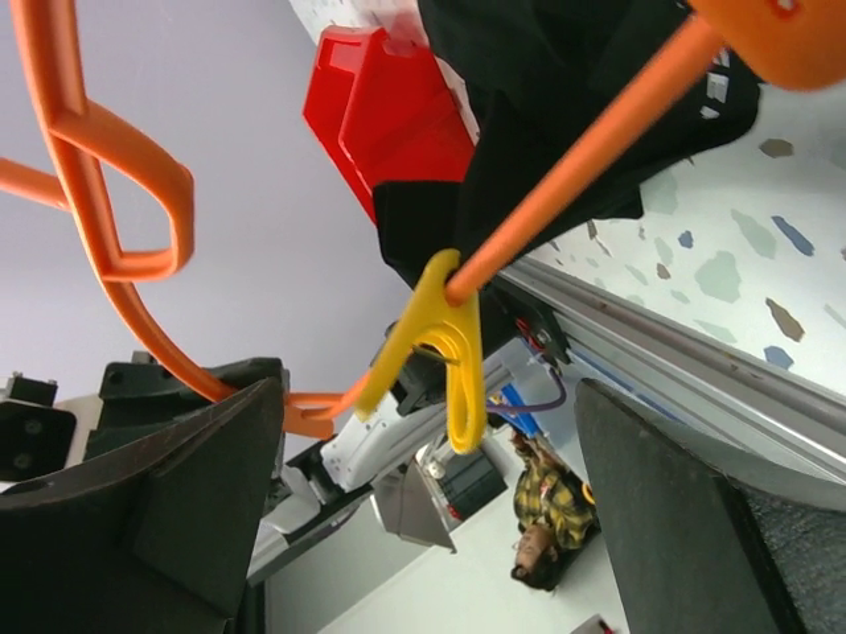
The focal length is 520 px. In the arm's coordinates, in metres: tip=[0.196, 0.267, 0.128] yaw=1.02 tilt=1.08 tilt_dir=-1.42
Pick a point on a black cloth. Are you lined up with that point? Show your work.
Black cloth: pixel (542, 65)
Where the gripper would land if lowered straight down: (752, 156)
Offset right in the image ≈ -0.078 m
Offset up in the image ≈ -0.048 m (measured in the arm's xy plane; from this camera angle, the point appears above the landing spot)
Image right, in the arm's axes = (cos(yaw), sin(yaw)) = (cos(1.02), sin(1.02)) = (0.523, 0.852)
Image up, in the arm's axes = (-sin(yaw), cos(yaw)) = (-0.852, 0.523)
Move = offset right × image right + offset up × image up = -0.078 × (0.523, 0.852) + (-0.048) × (-0.852, 0.523) = (0.000, -0.092) m
Target = tip + move = (0.196, 0.267) + (0.000, -0.092) = (0.196, 0.175) m
Distance to move = √(0.000² + (-0.092)²) = 0.092 m
Lined up (within 0.02 m)? 0.092 ≥ 0.02, so no
